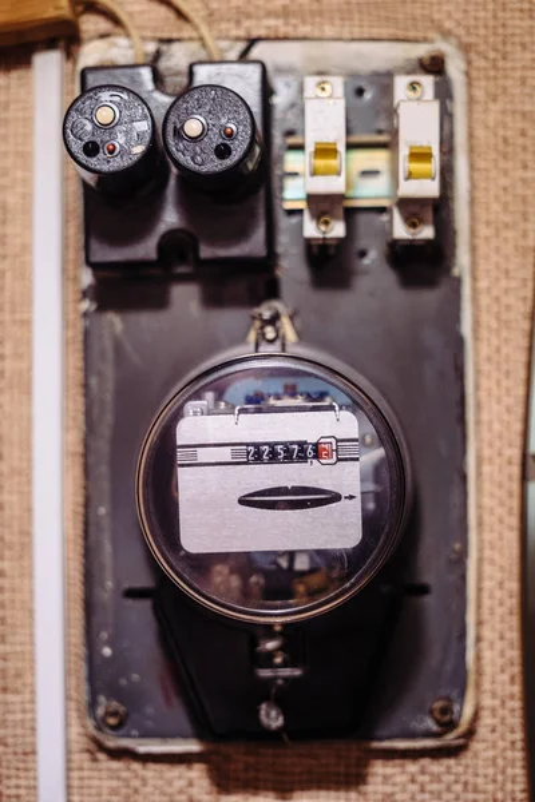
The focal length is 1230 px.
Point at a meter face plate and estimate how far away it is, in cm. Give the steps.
Position in the image: (269, 480)
Opposite edges: (178, 485), (359, 476)
Apparent span = sqrt((359 - 178)^2 + (485 - 476)^2) = 181 px
True span ≈ 8.6 cm
Depth = focal length * true span / apparent span = 1230 * 8.6 / 181 = 58.4 cm
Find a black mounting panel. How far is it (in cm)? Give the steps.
Position in the image: (336, 321)
Opposite edges: (277, 43), (298, 733)
Apparent span = sqrt((298 - 277)^2 + (733 - 43)^2) = 690 px
True span ≈ 36.0 cm
Depth = focal length * true span / apparent span = 1230 * 36.0 / 690 = 64.2 cm
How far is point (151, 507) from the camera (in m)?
0.595
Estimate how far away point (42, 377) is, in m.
0.653
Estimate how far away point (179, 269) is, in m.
0.642
